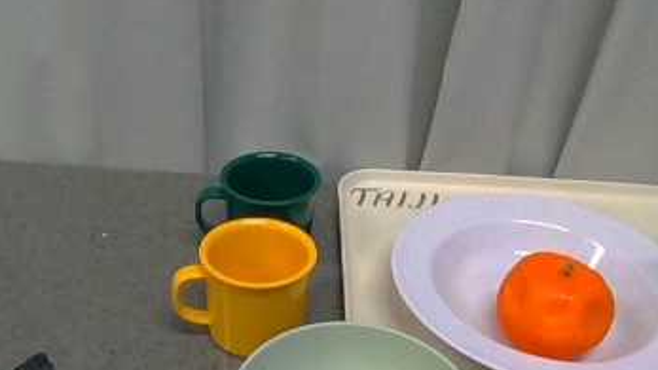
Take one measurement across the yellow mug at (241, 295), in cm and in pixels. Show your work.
Actual size: about 9.4 cm
Opposite edges: (210, 335), (296, 226)
Size in the image = sqrt((296 - 210)^2 + (335 - 226)^2) = 139 px
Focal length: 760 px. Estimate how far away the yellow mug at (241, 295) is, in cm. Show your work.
Depth = focal length * actual size / size in the image = 760 * 9.4 / 139 = 51.4 cm
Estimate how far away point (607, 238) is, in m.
0.613
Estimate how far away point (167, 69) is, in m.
0.667
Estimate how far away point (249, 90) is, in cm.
68.5
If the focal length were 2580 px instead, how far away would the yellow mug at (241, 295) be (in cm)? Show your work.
Depth = focal length * actual size / size in the image = 2580 * 9.4 / 139 = 174.5 cm
